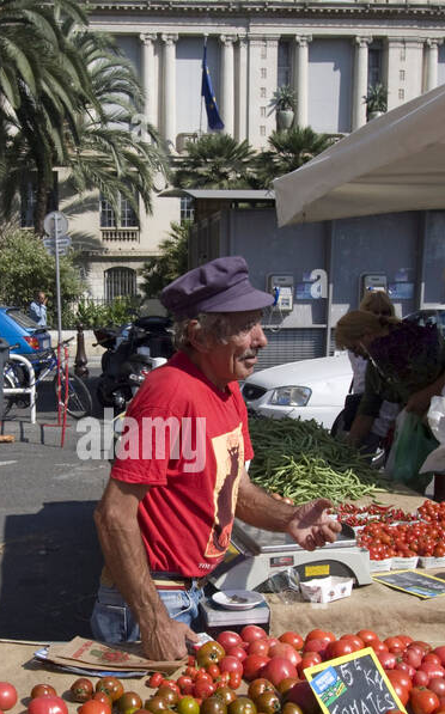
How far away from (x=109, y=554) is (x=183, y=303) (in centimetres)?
88

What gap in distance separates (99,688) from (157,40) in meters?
50.7

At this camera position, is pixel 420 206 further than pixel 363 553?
Yes

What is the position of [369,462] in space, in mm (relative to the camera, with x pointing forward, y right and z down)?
(6915, 1012, 738)

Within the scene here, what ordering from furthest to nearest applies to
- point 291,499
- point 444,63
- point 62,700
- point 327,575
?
point 444,63
point 291,499
point 327,575
point 62,700

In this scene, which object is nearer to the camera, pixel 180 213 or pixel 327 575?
pixel 327 575

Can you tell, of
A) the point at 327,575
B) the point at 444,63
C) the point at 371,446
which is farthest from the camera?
the point at 444,63

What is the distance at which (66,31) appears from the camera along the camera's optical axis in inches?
1086

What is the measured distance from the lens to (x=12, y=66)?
25542 millimetres

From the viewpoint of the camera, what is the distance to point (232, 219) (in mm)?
12905

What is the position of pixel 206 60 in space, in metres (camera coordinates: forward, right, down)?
(51.46, -0.91, -14.45)

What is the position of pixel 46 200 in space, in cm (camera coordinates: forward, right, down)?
(3822, -672, -586)

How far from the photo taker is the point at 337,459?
6321mm

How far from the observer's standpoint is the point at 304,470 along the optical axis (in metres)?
5.82

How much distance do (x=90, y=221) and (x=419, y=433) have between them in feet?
134

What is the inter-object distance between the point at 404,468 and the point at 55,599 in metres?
2.61

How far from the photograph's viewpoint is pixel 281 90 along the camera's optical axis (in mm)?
52675

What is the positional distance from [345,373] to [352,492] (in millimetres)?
5070

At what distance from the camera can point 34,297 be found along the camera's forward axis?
32983 millimetres

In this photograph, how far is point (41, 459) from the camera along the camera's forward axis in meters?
12.5

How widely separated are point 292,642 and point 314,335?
10077 millimetres

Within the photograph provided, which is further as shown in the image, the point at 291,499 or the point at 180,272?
the point at 180,272

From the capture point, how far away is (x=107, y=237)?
46953 millimetres
